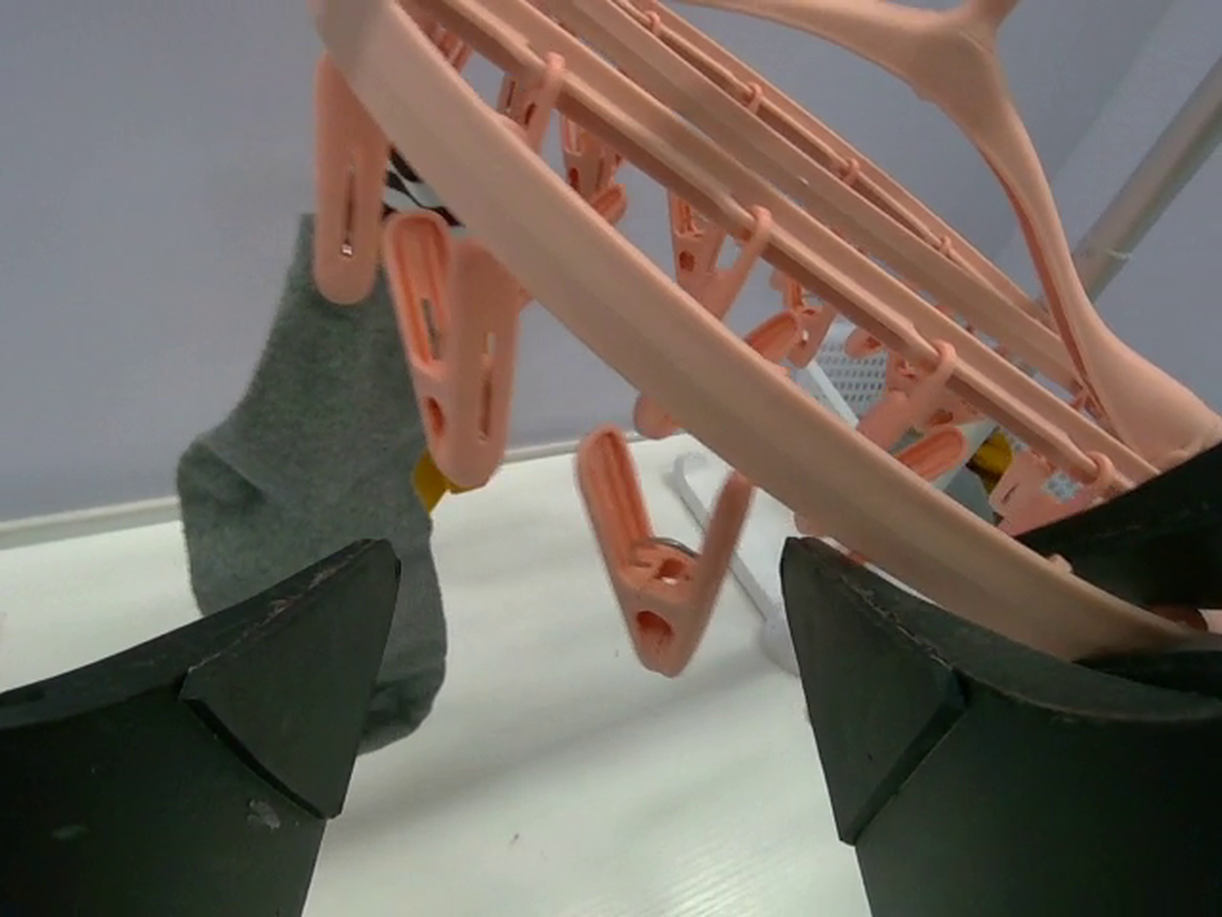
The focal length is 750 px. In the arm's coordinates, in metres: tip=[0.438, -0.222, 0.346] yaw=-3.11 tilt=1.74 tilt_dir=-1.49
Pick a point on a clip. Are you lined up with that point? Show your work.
Clip: at (468, 405)
Going straight down, the gripper lands at: (587, 550)
Gap right in the image ≈ -0.029 m
Gap up in the image ≈ 0.029 m
Image right, in the arm's axes = (cos(yaw), sin(yaw)) = (cos(-3.11), sin(-3.11)) = (-1.000, -0.032)
Image up, in the arm's axes = (-sin(yaw), cos(yaw)) = (0.032, -1.000)
Move = gap right × image right + gap up × image up = -0.029 × (-1.000, -0.032) + 0.029 × (0.032, -1.000) = (0.030, -0.028) m
Target = tip + move = (0.438, -0.222) + (0.030, -0.028) = (0.468, -0.250) m
Distance to move = √(0.030² + (-0.028)²) = 0.041 m
Lined up (within 0.02 m)? 0.041 ≥ 0.02, so no
